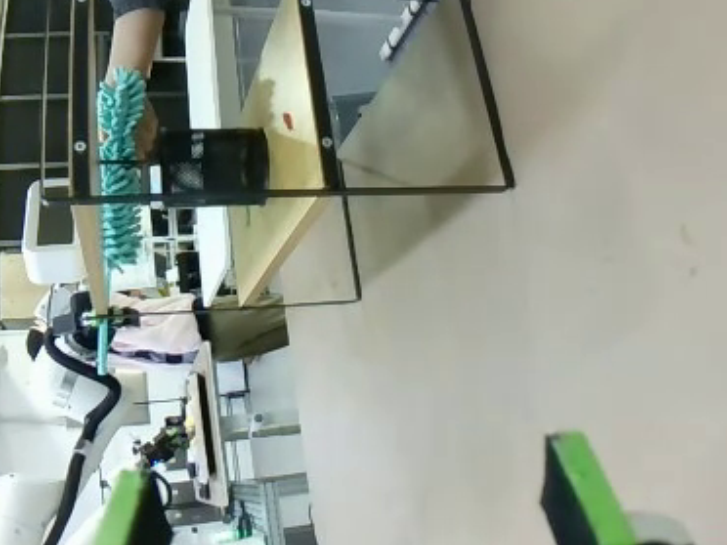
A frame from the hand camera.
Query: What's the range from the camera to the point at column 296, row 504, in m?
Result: 2.725 meters
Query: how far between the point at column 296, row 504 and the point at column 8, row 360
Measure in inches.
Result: 143.1 inches
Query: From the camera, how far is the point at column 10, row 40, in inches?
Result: 213.9 inches
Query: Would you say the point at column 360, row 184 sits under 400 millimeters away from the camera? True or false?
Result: false
